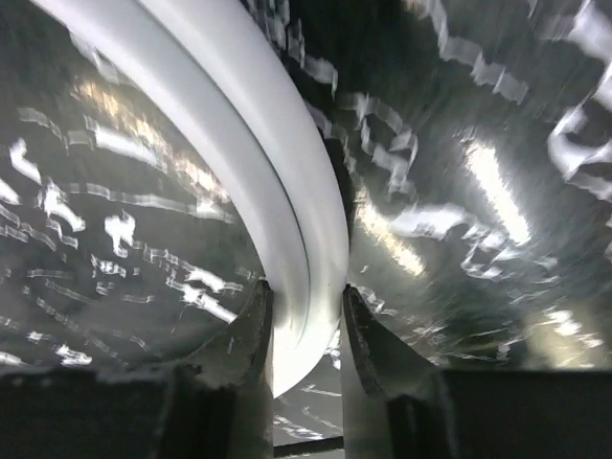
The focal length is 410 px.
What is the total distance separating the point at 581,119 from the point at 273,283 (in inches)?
3.89

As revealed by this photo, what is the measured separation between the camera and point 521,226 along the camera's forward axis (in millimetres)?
135

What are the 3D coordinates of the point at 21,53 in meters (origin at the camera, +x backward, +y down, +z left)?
(-0.094, -0.040, 0.064)

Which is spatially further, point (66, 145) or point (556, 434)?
point (66, 145)

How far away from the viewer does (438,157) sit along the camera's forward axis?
114mm

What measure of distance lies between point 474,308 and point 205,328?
0.413ft

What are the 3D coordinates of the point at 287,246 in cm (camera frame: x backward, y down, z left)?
(-12.3, 0.5, 0.6)

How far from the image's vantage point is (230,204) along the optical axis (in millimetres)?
130

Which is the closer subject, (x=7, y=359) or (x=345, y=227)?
(x=345, y=227)

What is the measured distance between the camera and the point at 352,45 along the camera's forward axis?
0.295 feet

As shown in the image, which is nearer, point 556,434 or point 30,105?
point 556,434

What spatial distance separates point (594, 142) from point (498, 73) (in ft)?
0.125

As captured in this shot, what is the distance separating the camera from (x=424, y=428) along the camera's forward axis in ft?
0.160

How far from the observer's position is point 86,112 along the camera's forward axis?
106 mm

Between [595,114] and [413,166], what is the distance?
0.047 m

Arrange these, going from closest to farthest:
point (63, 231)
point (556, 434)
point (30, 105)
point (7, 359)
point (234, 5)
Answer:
point (556, 434)
point (234, 5)
point (30, 105)
point (63, 231)
point (7, 359)

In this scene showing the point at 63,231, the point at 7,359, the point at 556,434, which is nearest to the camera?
the point at 556,434

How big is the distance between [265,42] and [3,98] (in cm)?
6.9

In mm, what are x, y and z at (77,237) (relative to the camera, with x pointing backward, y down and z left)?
(-146, 3, 81)

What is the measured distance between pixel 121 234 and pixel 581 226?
0.157 meters

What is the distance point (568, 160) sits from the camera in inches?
4.45

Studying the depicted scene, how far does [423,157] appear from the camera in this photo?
11.4 centimetres

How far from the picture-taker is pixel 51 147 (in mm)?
115
